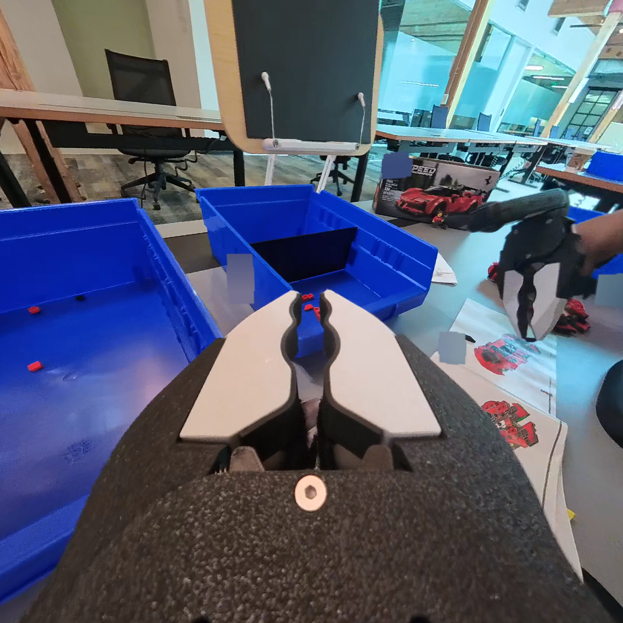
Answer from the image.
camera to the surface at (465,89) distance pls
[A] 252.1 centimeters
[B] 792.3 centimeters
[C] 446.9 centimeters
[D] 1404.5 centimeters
C
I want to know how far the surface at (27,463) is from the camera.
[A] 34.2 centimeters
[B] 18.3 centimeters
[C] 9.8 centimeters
B
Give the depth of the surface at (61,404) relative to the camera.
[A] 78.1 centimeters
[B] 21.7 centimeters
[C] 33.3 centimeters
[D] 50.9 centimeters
B
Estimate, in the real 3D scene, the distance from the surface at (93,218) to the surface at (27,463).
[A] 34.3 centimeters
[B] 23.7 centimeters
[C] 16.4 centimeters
B
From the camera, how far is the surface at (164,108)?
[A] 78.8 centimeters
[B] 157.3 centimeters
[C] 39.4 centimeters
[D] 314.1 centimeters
B
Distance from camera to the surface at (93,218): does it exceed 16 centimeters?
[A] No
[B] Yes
B
